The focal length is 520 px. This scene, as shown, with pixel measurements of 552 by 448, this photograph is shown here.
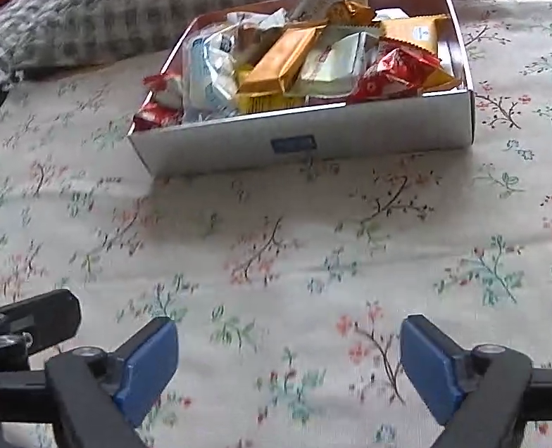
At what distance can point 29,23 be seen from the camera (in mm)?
615

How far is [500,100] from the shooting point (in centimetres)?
37.3

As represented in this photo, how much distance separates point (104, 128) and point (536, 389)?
1.559 ft

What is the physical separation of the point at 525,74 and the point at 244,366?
317 mm

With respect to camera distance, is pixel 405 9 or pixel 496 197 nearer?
pixel 496 197

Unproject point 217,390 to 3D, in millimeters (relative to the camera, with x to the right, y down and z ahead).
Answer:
(-33, 92, 278)

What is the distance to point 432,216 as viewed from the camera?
316mm

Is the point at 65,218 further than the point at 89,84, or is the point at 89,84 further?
the point at 89,84

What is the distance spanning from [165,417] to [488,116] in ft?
0.991

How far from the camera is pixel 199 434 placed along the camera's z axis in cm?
26.1

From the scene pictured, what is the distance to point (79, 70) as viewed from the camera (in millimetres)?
592

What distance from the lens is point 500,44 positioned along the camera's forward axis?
16.56 inches

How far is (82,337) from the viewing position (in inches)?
12.90

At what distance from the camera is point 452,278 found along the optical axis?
28.2 centimetres

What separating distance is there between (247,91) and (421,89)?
130 millimetres

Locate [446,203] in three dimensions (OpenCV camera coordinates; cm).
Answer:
(10.8, -1.3, 31.9)

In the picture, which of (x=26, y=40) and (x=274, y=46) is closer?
(x=274, y=46)

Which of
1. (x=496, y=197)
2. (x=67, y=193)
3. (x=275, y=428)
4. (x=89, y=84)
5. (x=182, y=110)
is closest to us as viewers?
(x=275, y=428)

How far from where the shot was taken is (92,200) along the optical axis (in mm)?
420

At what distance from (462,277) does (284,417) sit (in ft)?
0.406

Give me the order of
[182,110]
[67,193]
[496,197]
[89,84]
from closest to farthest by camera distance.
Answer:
1. [496,197]
2. [182,110]
3. [67,193]
4. [89,84]

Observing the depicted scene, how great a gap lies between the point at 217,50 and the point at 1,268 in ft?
0.837

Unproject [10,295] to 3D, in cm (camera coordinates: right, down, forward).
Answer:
(-20.6, 5.7, 36.9)
